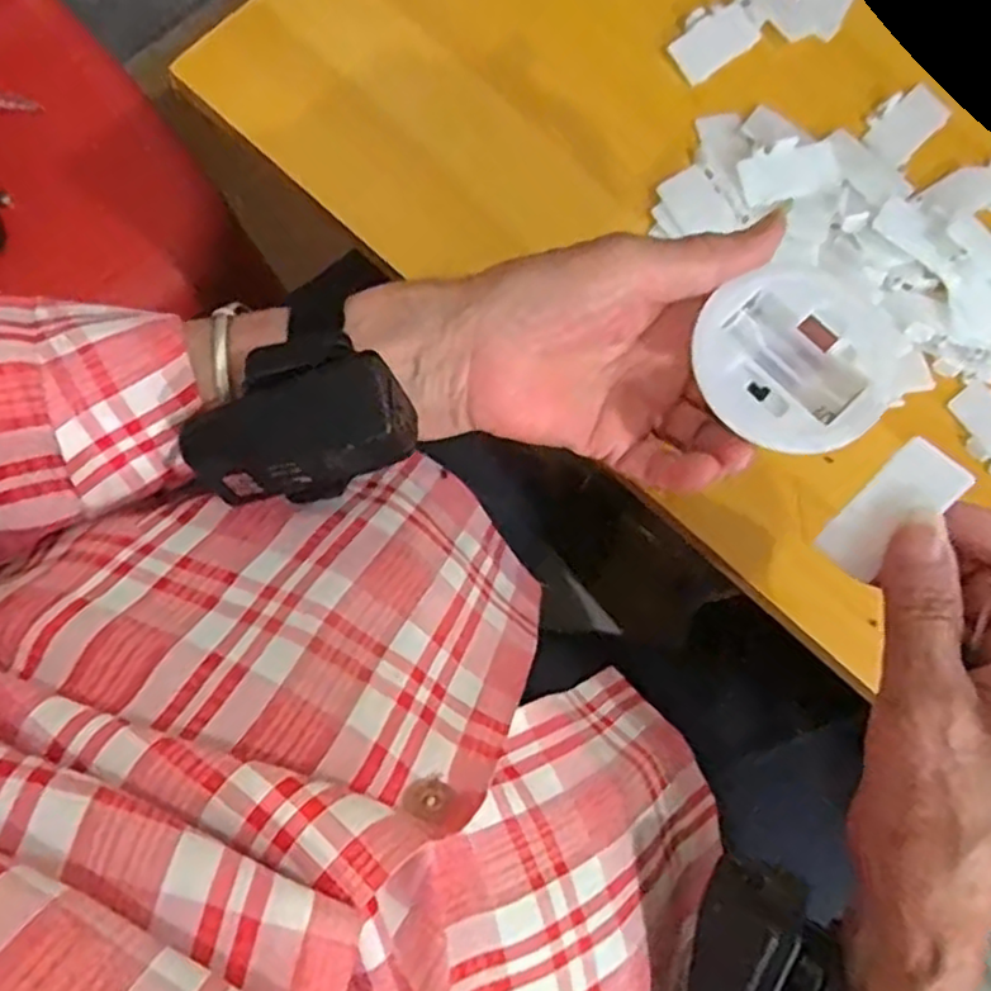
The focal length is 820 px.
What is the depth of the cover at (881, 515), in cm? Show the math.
Edge pixels: (946, 455), (837, 567)
Real span ~ 5.0 cm
Span in the image = sqrt((946 - 837)**2 + (567 - 455)**2) = 156 px
Depth = focal length * real span / span in the image = 820 * 5.0 / 156 = 26.3 cm
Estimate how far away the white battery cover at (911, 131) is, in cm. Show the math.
Edge pixels: (871, 151), (932, 91)
Real span ~ 4.2 cm
Span in the image = sqrt((932 - 871)**2 + (151 - 91)**2) = 86 px
Depth = focal length * real span / span in the image = 820 * 4.2 / 86 = 40.0 cm
